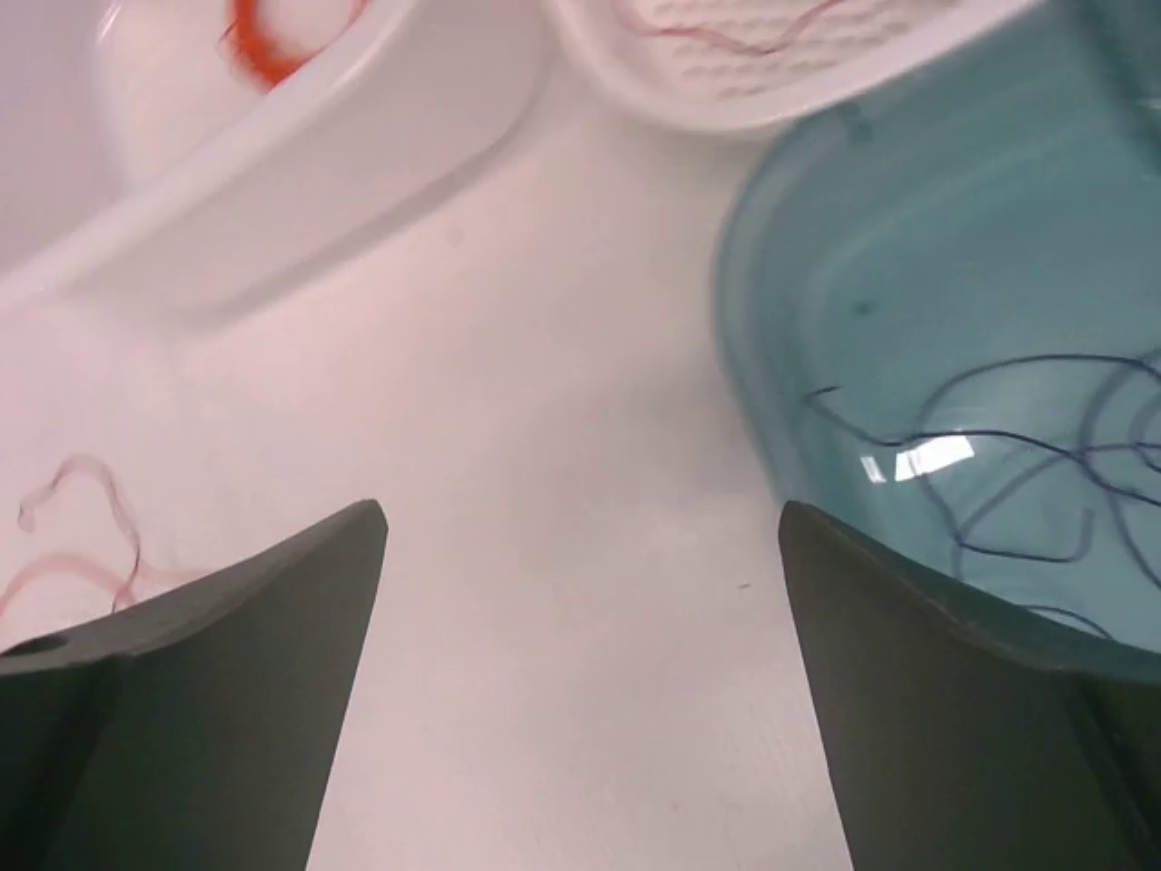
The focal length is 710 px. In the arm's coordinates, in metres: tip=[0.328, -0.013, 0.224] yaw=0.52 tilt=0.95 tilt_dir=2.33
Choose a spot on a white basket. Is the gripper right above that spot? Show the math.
White basket: at (824, 53)
Going straight down, the gripper lands at: (714, 490)
Error right in the image ≈ 0.054 m
Error up in the image ≈ 0.196 m
Image right, in the arm's axes = (cos(yaw), sin(yaw)) = (cos(0.52), sin(0.52)) = (0.868, 0.497)
Image up, in the arm's axes = (-sin(yaw), cos(yaw)) = (-0.497, 0.868)
Move = error right * image right + error up * image up = 0.054 * (0.868, 0.497) + 0.196 * (-0.497, 0.868) = (-0.051, 0.197) m
Target = tip + move = (0.328, -0.013) + (-0.051, 0.197) = (0.277, 0.184) m
Length of the move = sqrt((-0.051)^2 + 0.197^2) = 0.203 m
Lined up (within 0.02 m)? 0.203 >= 0.02, so no
